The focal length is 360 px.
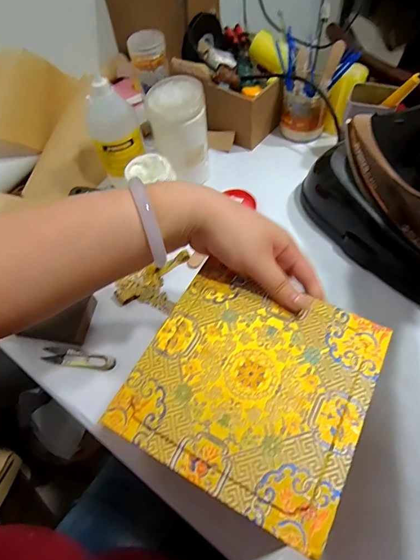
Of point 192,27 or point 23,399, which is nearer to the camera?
point 192,27

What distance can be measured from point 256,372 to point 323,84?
51.6 centimetres

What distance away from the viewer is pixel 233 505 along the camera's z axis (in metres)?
0.249

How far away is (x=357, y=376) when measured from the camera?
28.8 cm

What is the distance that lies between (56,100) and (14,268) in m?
0.514

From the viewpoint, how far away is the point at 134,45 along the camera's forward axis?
0.531m

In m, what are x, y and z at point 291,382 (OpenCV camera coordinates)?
(0.066, 0.082, 0.288)

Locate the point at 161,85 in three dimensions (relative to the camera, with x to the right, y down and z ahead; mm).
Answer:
(-72, -285, 523)

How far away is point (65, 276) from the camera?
1.004 ft

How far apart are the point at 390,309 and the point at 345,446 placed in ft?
0.846

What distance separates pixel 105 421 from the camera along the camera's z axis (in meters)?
0.286

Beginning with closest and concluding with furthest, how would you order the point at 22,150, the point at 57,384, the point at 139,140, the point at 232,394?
the point at 232,394 → the point at 57,384 → the point at 139,140 → the point at 22,150

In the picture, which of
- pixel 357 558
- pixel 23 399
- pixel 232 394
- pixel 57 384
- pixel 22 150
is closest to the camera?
pixel 232 394

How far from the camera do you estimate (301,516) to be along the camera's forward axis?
0.243 metres

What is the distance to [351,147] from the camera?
0.476 metres

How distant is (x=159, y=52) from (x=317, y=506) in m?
0.595

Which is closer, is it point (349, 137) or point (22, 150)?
point (349, 137)

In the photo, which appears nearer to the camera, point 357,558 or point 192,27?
point 357,558

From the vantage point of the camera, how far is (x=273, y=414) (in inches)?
10.87

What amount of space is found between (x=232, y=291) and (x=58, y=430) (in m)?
0.741

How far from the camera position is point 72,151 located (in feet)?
2.057

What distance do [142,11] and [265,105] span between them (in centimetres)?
27.3

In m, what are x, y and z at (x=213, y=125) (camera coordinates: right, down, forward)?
(0.006, -0.286, 0.659)
